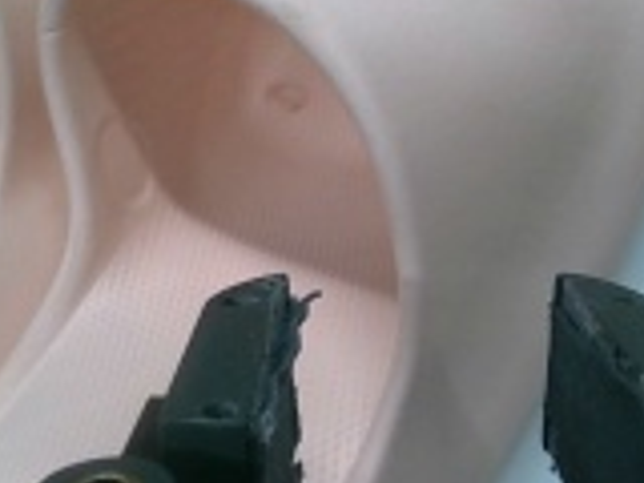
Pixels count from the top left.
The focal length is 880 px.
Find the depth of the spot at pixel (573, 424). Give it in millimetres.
91
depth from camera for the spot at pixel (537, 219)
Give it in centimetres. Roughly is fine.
15
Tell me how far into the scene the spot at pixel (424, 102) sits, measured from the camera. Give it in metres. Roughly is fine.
0.13
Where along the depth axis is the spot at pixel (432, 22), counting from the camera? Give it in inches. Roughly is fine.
5
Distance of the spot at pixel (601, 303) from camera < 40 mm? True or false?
false
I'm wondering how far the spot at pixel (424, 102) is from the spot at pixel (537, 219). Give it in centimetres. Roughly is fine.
3
